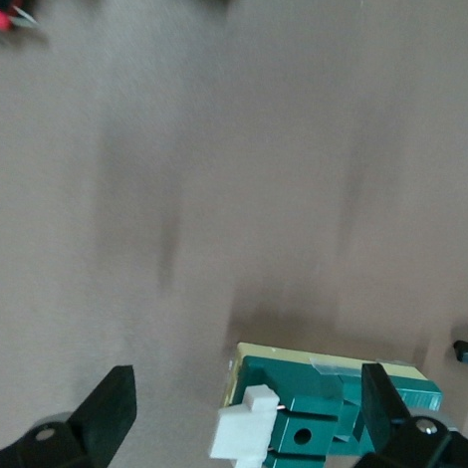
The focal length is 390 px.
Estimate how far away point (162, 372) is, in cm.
20.7
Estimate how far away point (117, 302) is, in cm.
19.5
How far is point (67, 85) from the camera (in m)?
0.173
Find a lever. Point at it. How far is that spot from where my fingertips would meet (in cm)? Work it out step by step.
Where the fingertips would meet: pixel (248, 370), depth ≈ 16.4 cm
Lever: pixel (247, 427), depth ≈ 17.6 cm
Ahead = object depth - fingertip depth = 17.6 - 16.4 = 1.2 cm
Right of the fingertips ≈ -0.1 cm
Down from the fingertips ≈ 3.1 cm
Total distance = √(ahead² + right² + down²) = √(1.2² + (-0.1)² + 3.1²) = 3.3 cm
